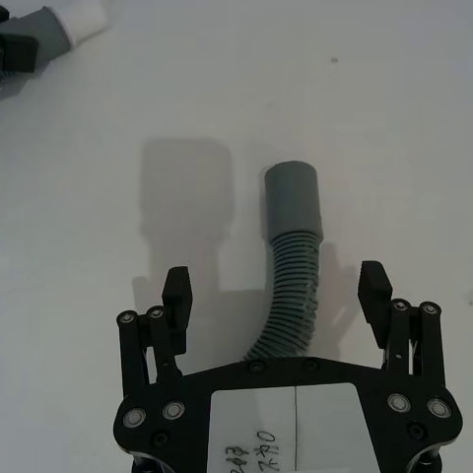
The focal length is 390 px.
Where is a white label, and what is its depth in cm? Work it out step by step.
Location: (302, 429)
Edges: (210, 428), (367, 428)
Size in the image = 367 - 210 = 157 px
Actual size ≈ 4.1 cm
Depth = focal length * actual size / size in the image = 390 * 4.1 / 157 = 10.2 cm
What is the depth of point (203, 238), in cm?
21.6
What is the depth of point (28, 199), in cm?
21.8
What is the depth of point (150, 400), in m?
0.110
